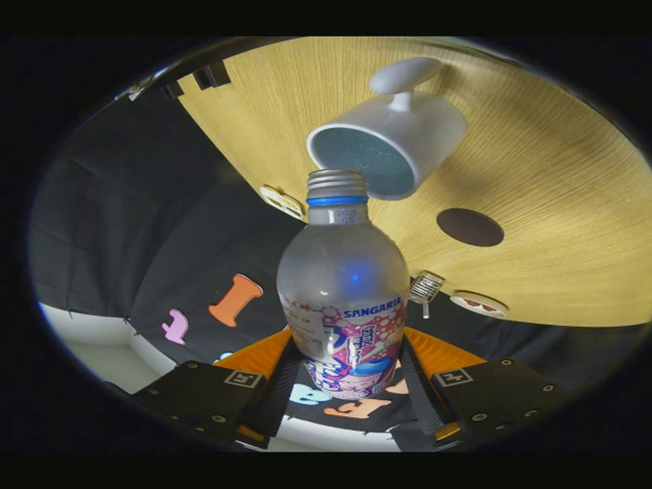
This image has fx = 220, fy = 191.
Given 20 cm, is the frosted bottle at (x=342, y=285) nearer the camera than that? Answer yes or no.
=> yes
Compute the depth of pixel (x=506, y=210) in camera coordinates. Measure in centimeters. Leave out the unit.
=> 14.5
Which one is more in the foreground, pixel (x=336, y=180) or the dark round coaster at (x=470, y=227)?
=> pixel (x=336, y=180)
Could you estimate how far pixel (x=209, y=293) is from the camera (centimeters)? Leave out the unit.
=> 72.9
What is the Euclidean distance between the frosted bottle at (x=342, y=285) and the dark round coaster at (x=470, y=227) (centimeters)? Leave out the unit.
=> 19.8
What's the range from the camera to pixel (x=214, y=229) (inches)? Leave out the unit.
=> 29.7
